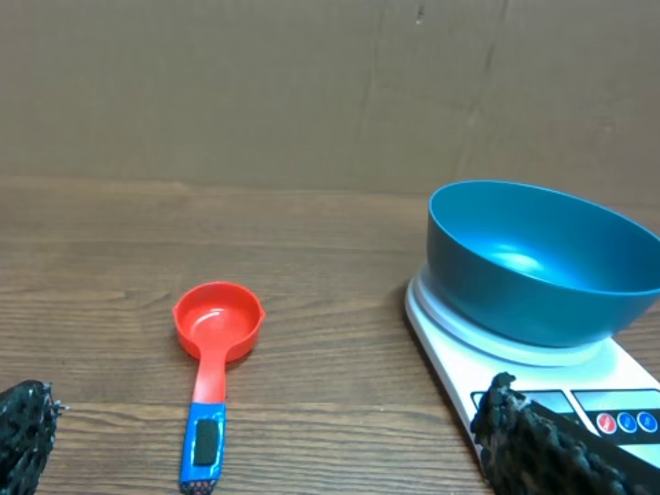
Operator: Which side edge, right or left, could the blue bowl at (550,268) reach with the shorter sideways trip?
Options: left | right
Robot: right
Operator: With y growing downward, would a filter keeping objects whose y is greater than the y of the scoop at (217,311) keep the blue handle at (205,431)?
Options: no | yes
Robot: yes
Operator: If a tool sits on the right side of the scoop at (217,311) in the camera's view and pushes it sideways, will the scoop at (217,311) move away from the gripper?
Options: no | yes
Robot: yes
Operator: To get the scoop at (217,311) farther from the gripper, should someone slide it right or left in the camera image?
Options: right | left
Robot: left
